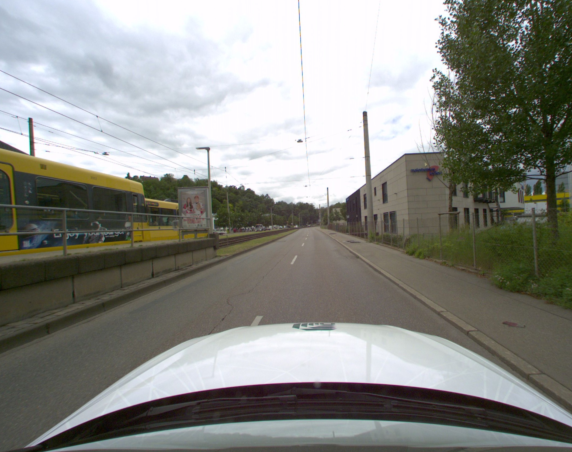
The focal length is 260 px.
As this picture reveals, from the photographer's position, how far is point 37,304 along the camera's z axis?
474 cm

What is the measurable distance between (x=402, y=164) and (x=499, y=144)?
1887 cm

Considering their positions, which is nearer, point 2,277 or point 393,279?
point 2,277

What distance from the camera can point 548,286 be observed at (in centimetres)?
426

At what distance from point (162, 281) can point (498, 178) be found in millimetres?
9415

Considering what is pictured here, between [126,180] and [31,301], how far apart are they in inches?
278

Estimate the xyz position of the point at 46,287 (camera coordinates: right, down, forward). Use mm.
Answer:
(-4047, 1036, 4890)

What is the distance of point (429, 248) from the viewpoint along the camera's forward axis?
9795 mm

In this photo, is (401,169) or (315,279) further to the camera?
(401,169)

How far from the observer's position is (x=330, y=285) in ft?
21.5

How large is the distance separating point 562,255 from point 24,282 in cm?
939

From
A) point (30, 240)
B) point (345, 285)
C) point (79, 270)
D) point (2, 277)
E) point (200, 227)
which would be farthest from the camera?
point (200, 227)

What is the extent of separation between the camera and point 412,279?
21.2 feet

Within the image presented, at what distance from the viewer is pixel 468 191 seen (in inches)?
269

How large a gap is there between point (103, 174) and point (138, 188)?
1814mm

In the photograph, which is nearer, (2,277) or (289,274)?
(2,277)

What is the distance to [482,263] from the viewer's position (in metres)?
6.73

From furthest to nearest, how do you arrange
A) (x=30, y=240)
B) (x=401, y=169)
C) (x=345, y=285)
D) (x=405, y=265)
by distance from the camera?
(x=401, y=169), (x=405, y=265), (x=30, y=240), (x=345, y=285)

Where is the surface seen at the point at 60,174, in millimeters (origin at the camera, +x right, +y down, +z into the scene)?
(-6346, -1448, 8076)

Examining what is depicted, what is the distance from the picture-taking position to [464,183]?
7.10 metres

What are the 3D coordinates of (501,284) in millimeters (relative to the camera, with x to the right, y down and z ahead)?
(4533, 1210, 5091)

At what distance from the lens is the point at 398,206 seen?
2470 cm

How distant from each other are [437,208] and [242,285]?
69.6ft
